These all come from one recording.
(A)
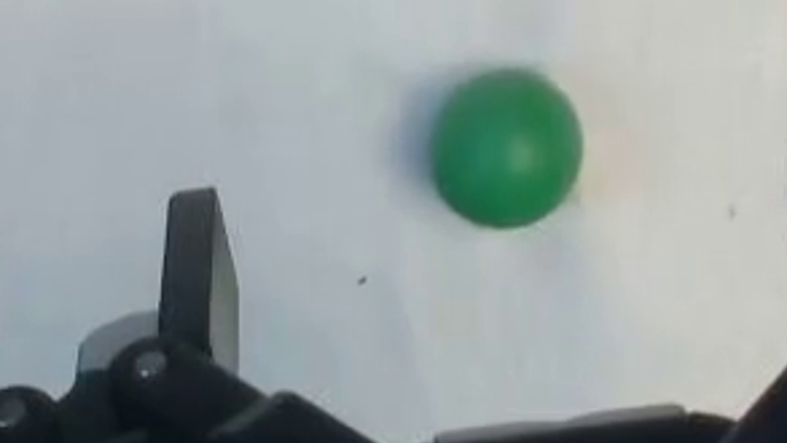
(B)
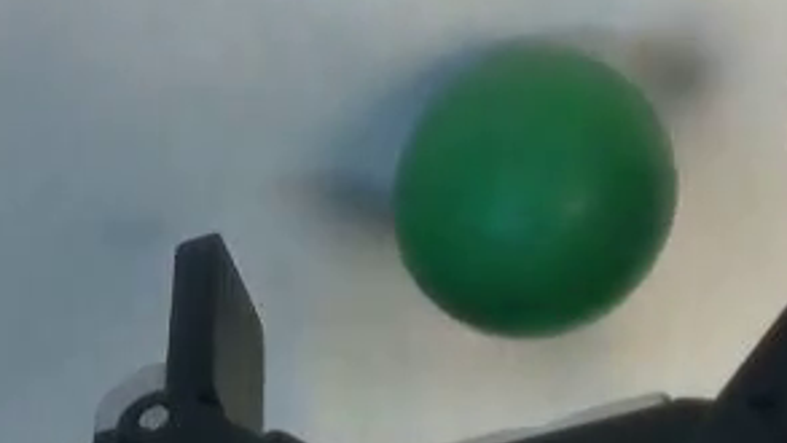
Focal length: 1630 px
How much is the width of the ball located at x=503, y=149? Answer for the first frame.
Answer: 42 millimeters
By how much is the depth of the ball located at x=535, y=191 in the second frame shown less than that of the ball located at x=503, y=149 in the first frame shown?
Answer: 202 millimeters
